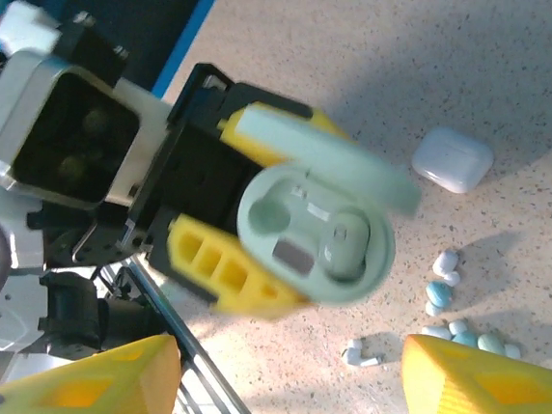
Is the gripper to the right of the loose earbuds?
no
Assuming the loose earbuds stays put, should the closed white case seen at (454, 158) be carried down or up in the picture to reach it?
down
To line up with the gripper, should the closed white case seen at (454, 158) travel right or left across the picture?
left
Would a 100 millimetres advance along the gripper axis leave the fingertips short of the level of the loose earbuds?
yes
